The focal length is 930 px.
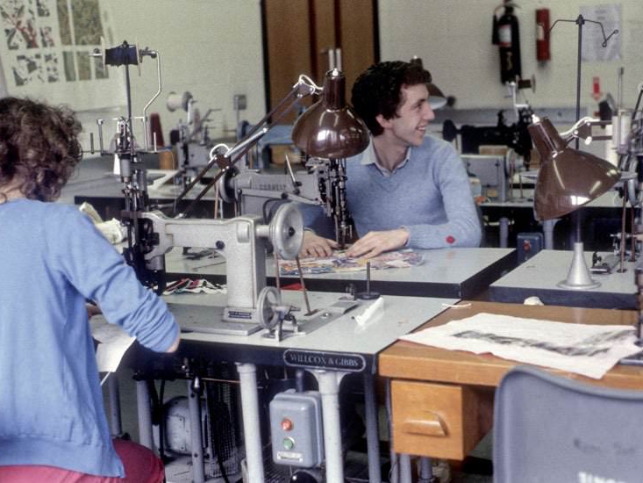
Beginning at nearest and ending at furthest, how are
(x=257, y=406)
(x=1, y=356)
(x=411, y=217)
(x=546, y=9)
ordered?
(x=1, y=356) < (x=257, y=406) < (x=411, y=217) < (x=546, y=9)

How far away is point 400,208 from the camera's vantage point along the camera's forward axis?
321 cm

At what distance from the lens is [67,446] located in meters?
1.66

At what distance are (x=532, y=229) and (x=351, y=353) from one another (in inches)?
102

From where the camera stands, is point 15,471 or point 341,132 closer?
point 15,471

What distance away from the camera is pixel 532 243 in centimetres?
396

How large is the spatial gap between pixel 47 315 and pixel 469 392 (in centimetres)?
80

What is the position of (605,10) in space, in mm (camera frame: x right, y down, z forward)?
(1939, -1577, 6356)

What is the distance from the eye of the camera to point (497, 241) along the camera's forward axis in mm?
4270

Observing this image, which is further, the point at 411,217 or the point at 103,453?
the point at 411,217

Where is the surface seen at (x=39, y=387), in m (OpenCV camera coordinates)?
(-0.50, 0.26, 1.65)

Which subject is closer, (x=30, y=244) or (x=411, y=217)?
(x=30, y=244)

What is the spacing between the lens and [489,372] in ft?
5.55

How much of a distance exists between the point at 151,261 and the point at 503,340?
0.85 m

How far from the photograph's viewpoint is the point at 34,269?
1.65m

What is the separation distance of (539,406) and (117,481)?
85cm

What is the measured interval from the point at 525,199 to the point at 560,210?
262cm

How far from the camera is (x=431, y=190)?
10.4 ft

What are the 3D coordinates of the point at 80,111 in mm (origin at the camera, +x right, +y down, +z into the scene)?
(-1192, -644, 4578)

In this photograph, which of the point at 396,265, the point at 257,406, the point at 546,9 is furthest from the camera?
the point at 546,9

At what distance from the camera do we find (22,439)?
65.1 inches

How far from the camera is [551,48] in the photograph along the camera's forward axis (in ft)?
21.3

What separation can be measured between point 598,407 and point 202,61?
487 centimetres
